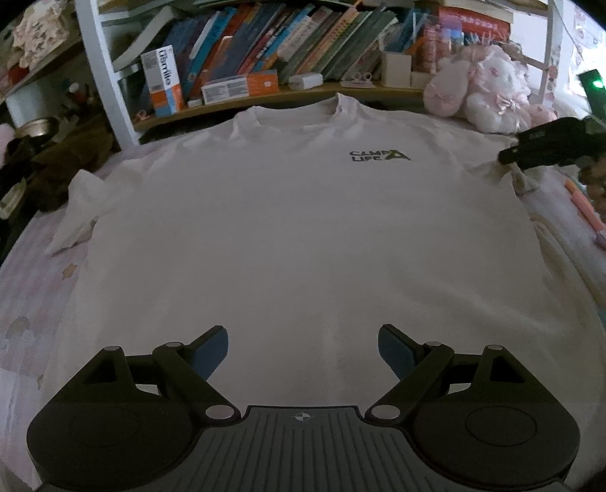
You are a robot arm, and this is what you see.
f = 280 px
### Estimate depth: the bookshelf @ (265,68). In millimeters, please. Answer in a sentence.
The picture puts the bookshelf @ (265,68) at a depth of 464 mm.

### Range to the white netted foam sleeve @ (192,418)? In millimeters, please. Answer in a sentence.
The camera can't see the white netted foam sleeve from here.

